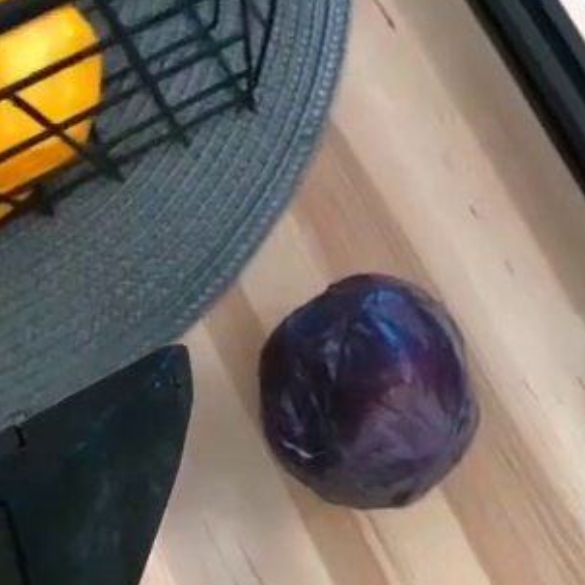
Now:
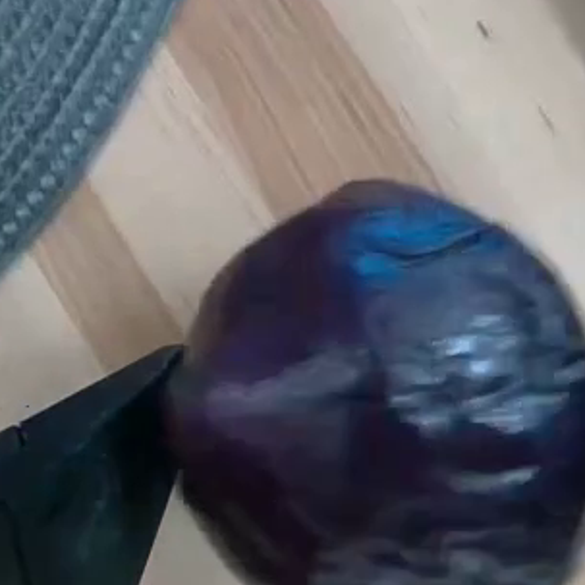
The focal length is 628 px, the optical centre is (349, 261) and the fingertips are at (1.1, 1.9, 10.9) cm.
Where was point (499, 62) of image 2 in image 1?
[482, 231]
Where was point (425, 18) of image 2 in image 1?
[439, 202]
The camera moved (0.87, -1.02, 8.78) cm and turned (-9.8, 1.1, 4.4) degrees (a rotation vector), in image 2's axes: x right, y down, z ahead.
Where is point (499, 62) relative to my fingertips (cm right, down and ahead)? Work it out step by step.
In image 1: (482, 231)
Lens distortion: small
With the camera's turn undone = (482, 231) rotated by (9.8, -1.1, -4.4) degrees = (466, 112)
Parallax in y = 112 − 62 = 50 px
Pixels from centre = 112 − 261 = -149 px
Depth = (focal length × move down − pixels from centre × move ahead) / parallax = (628 × (-1.02) − (-149) × 8.78) / 50 = (-640.56 − (-1308.22)) / 50 = 667.66 / 50 = 13.4 cm
Right of the camera = (x − centre x) × depth / focal length = (499 − 349) × 13.4 / 628 = 3.2 cm
Down from the camera = (y − centre y) × depth / focal length = (62 − 261) × 13.4 / 628 = -4.2 cm
Offset = (right, down, depth) − fingertips = (3.2, -4.2, 13.4) − (1.1, 1.9, 10.9) = (2.1, -6.1, 2.5) cm
Between the fingers? no
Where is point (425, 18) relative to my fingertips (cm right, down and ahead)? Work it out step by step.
In image 1: (439, 202)
Lens distortion: small
With the camera's turn undone = (439, 202) rotated by (9.8, -1.1, -4.4) degrees = (420, 85)
Parallax in y = 85 − 18 = 67 px
Pixels from centre = 85 − 261 = -176 px
Depth = (focal length × move down − pixels from centre × move ahead) / parallax = (628 × (-1.02) − (-176) × 8.78) / 67 = (-640.56 − (-1545.28)) / 67 = 904.72 / 67 = 13.5 cm
Right of the camera = (x − centre x) × depth / focal length = (425 − 349) × 13.5 / 628 = 1.6 cm
Down from the camera = (y − centre y) × depth / focal length = (18 − 261) × 13.5 / 628 = -5.2 cm
Offset = (right, down, depth) − fingertips = (1.6, -5.2, 13.5) − (1.1, 1.9, 10.9) = (0.5, -7.1, 2.6) cm
Between the fingers? no
